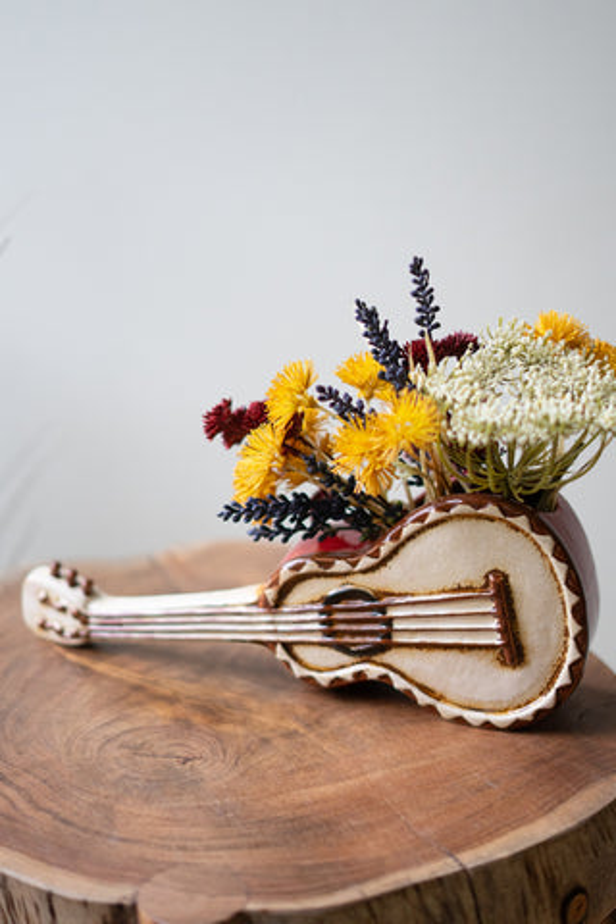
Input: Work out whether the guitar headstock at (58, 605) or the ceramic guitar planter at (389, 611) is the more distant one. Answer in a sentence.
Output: Comparing the ceramic guitar planter at (389, 611) and the guitar headstock at (58, 605), the more distant object is the guitar headstock.
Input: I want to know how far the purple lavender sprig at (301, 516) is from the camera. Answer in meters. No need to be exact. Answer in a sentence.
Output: The z-distance from the camera to the purple lavender sprig at (301, 516) is 0.58 m.
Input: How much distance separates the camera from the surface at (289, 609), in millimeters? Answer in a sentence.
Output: The surface at (289, 609) lies at roughly 588 mm from the camera.
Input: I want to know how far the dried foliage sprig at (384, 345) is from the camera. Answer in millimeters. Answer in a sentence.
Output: The dried foliage sprig at (384, 345) lies at roughly 558 mm from the camera.
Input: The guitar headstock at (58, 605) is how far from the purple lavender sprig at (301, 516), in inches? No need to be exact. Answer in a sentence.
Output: The estimated distance from the guitar headstock at (58, 605) to the purple lavender sprig at (301, 516) is 6 in.
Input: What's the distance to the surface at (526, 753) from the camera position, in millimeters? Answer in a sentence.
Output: From the viewpoint of this photo, the surface at (526, 753) is 534 mm away.
